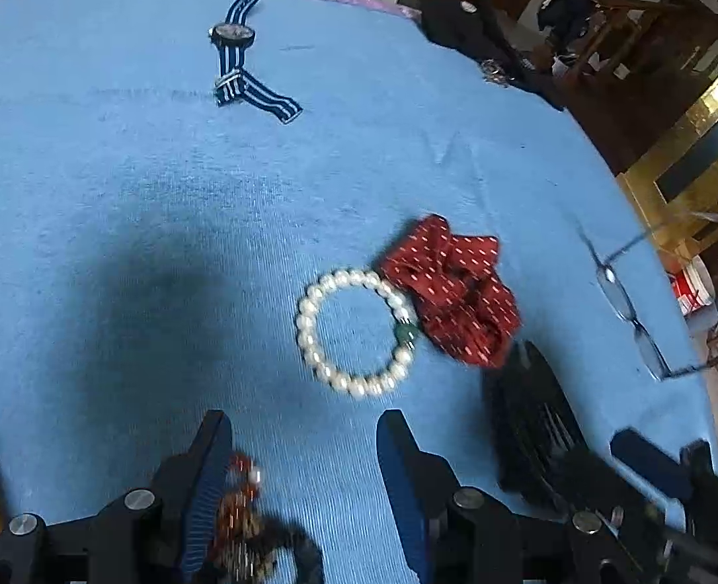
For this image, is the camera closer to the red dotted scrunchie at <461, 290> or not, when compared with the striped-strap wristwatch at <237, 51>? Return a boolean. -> True
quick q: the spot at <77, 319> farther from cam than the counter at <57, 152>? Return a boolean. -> False
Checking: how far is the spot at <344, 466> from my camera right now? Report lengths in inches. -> Somewhere near 7.0 in.
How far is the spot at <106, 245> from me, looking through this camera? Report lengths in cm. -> 18.2 cm.
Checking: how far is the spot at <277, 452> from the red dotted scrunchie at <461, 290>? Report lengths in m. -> It's about 0.128 m.
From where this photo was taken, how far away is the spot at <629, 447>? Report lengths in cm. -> Depth: 17.5 cm.
